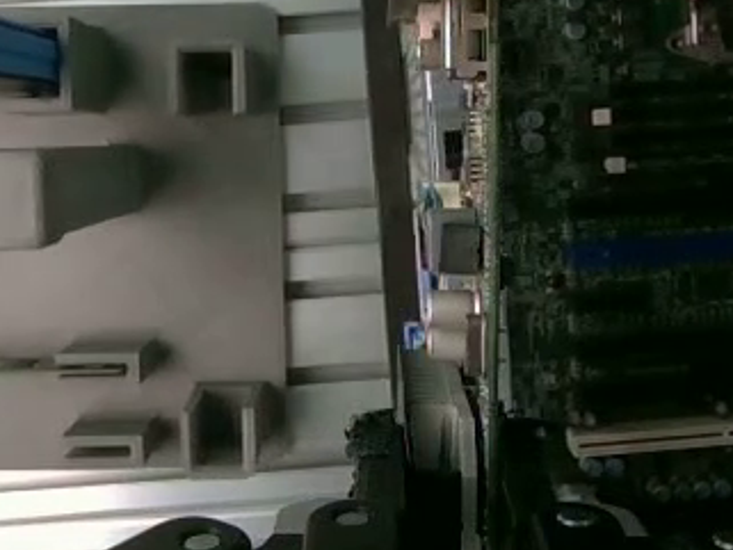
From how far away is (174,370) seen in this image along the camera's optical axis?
0.415 metres

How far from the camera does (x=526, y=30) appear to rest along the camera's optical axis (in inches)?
14.68

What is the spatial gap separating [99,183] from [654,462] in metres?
0.263

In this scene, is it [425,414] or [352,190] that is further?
[352,190]

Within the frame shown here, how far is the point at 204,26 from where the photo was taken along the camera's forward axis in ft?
1.277

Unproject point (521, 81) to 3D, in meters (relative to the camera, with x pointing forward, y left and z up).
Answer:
(0.376, -0.066, 0.083)

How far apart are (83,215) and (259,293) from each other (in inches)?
4.43

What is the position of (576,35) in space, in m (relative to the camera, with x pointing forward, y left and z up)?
(0.368, -0.088, 0.101)

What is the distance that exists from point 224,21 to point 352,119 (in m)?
0.071

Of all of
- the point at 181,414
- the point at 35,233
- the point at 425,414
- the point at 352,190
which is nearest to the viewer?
the point at 425,414

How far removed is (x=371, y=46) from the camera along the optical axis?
0.376 meters

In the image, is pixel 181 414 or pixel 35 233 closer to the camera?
pixel 35 233

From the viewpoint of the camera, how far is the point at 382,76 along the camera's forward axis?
0.378m

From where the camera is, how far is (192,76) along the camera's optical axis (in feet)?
1.190

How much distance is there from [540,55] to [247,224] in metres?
0.148

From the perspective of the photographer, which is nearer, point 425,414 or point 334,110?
point 425,414

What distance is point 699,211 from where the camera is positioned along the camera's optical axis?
385 mm

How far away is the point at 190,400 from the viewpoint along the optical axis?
39.0cm

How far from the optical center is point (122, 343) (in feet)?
1.339

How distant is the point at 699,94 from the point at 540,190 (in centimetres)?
8.0

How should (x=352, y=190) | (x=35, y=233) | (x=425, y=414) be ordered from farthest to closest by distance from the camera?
(x=352, y=190), (x=35, y=233), (x=425, y=414)

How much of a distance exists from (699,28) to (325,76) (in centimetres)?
16.3

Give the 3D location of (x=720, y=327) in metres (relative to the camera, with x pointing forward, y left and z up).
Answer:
(0.393, -0.156, -0.023)
